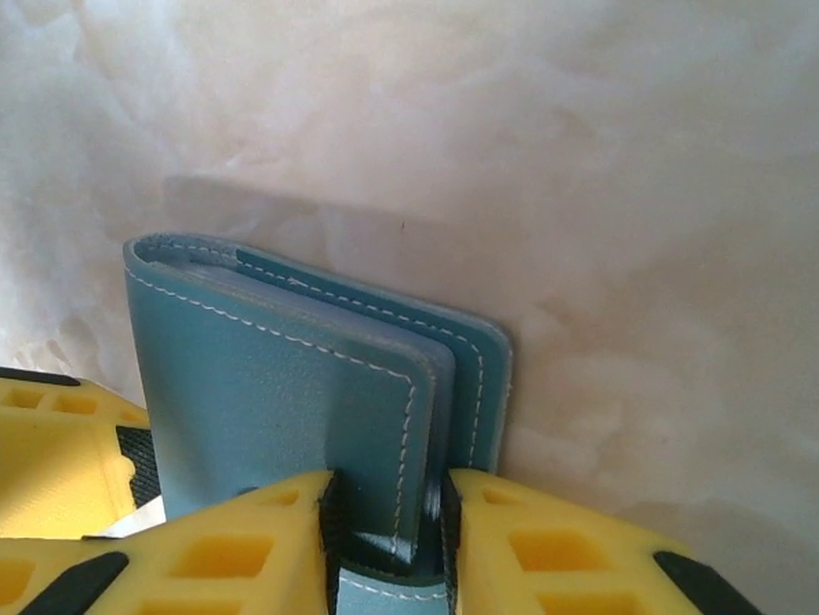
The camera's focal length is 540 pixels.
What is the full left/right, up/down, forward/back move of the jaws toward the card holder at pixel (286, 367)?
(A) 0.7 inches left, 0.9 inches down, 0.2 inches forward
(B) 0.7 inches left, 0.9 inches up, 0.2 inches forward
B
